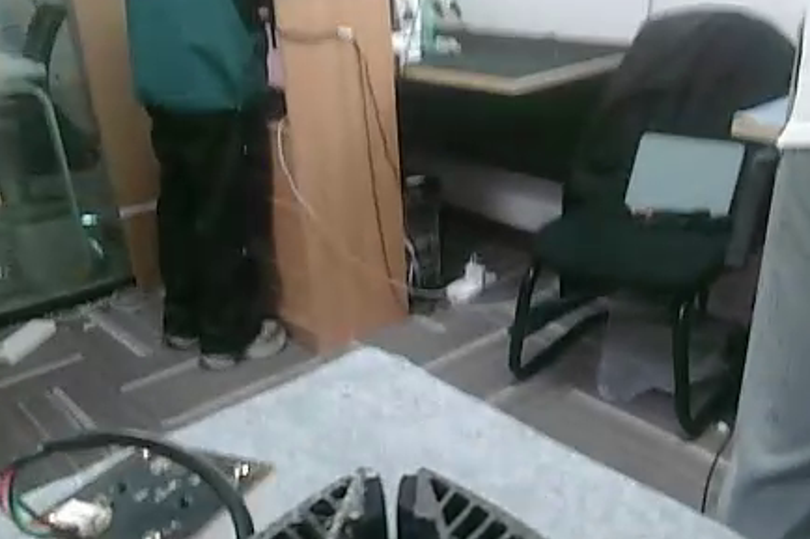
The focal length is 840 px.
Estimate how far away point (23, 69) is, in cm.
205.7
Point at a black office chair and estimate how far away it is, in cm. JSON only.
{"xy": [670, 124], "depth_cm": 163.7}
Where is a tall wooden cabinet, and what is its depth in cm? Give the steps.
Location: (329, 140)
Endpoints: (276, 160), (399, 156)
Span in pixels = sqrt((399 - 276)**2 + (160 - 156)**2) = 123 px
Actual span ~ 28.5 cm
Distance from the camera = focal length * actual span / span in pixels = 840 * 28.5 / 123 = 194.6 cm
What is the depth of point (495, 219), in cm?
239.3
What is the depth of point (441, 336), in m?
2.011
